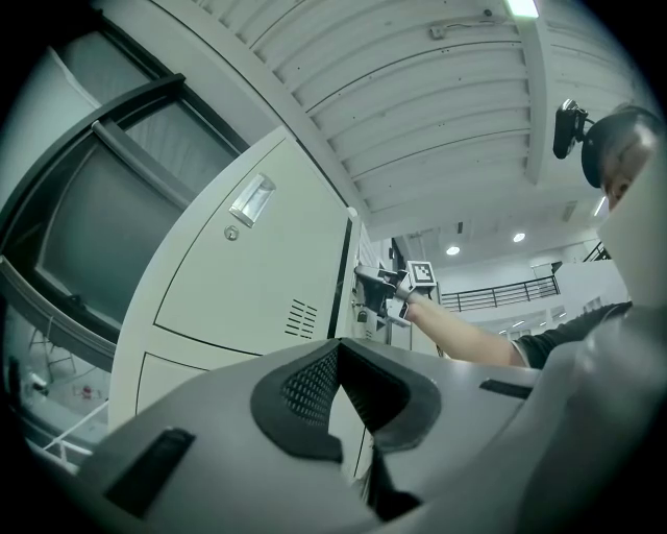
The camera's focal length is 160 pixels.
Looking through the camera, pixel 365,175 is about 141.4 centimetres away.
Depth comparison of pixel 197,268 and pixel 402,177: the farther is pixel 402,177.
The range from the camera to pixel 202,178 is 77.0 centimetres.
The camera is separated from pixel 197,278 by 14.8 centimetres.
